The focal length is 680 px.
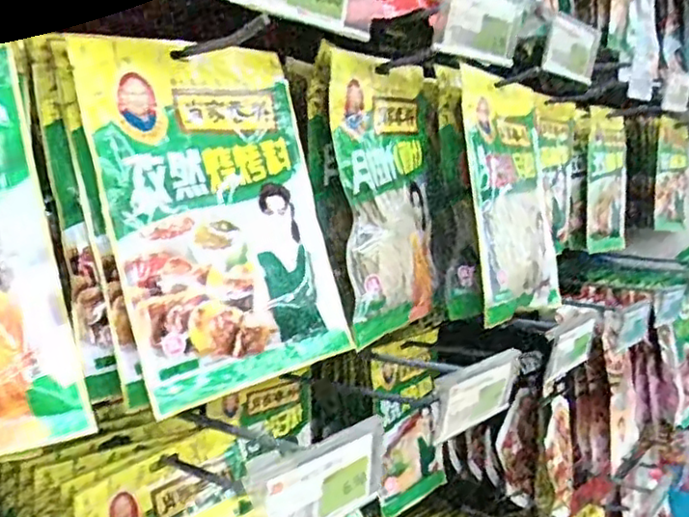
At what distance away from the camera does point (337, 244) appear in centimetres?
47.5

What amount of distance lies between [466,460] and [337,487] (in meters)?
0.472

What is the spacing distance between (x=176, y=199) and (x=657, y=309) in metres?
0.684

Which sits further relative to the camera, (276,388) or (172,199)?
(276,388)

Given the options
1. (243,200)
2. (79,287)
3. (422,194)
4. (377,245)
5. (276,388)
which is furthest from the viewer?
(276,388)

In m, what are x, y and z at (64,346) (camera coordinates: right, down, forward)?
(-0.128, 0.040, 0.312)

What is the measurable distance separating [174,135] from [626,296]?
2.501ft

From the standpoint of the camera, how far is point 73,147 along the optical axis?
1.147 ft

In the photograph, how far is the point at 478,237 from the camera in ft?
1.838

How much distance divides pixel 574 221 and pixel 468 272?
12.37 inches

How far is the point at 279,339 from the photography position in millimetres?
396

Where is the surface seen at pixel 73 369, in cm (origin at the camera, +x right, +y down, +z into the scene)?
(-12.3, 5.1, 31.2)

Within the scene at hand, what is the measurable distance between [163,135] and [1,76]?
8.1 centimetres

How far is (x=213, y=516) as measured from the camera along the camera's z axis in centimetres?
37.2

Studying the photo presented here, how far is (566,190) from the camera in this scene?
2.599 ft

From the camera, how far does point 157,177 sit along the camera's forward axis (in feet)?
1.171

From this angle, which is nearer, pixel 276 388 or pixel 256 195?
pixel 256 195

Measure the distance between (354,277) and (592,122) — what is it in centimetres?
49.1

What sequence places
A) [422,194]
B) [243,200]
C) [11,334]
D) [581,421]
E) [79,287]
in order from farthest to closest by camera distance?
1. [581,421]
2. [422,194]
3. [243,200]
4. [79,287]
5. [11,334]

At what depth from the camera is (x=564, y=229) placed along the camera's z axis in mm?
807

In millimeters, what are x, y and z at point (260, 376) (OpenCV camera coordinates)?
(-48, 67, 387)

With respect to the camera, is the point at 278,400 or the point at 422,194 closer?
the point at 422,194

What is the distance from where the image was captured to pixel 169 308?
350mm
